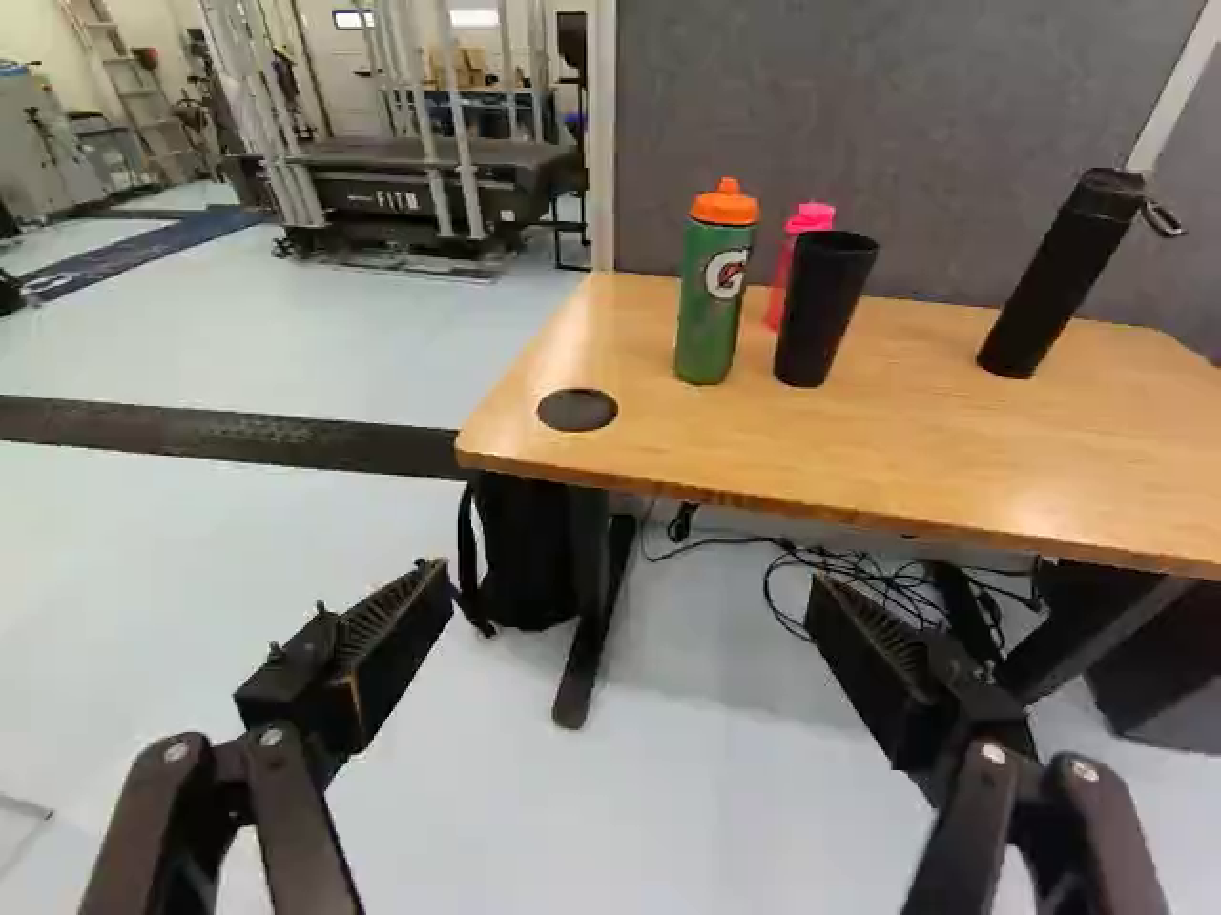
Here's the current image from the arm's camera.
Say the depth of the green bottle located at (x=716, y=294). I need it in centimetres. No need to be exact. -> The green bottle located at (x=716, y=294) sits about 50 centimetres away.
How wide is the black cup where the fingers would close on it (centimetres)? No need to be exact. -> Something like 8 centimetres.
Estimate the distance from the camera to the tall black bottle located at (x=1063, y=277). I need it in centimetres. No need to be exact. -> Looks like 54 centimetres.
